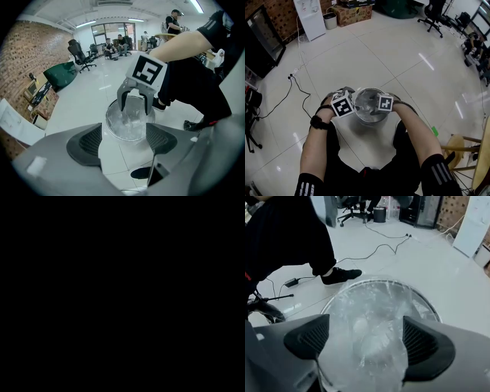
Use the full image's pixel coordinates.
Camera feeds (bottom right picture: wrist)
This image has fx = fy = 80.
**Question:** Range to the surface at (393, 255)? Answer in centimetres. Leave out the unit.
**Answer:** 66.4

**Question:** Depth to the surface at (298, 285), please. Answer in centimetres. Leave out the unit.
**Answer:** 58.2

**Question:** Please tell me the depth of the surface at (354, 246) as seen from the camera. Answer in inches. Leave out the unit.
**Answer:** 30.1

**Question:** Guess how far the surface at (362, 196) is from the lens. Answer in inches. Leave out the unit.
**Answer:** 32.8

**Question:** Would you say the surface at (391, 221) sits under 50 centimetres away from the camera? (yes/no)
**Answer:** No

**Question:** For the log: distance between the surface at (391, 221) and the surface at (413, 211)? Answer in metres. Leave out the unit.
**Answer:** 0.417

